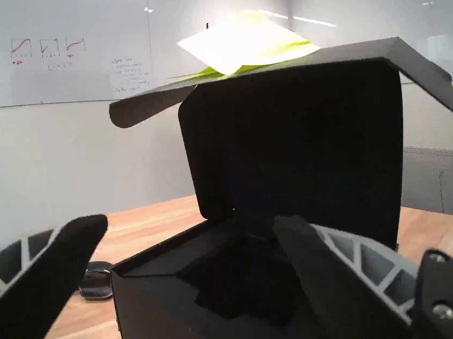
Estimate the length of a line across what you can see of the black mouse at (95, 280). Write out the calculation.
Actual size ≈ 6.8 cm
Opposite edges: (95, 261), (96, 300)
Apparent size = √((96 − 95)² + (300 − 261)²) = 39 px
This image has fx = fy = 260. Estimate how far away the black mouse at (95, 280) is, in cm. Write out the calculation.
Depth = focal length × actual size / apparent size = 260 × 6.8 / 39 = 45.3 cm
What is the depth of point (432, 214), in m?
0.60
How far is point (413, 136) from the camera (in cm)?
201.2
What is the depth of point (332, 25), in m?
2.53
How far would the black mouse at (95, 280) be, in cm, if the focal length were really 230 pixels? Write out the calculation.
Depth = focal length × actual size / apparent size = 230 × 6.8 / 39 = 40.1 cm
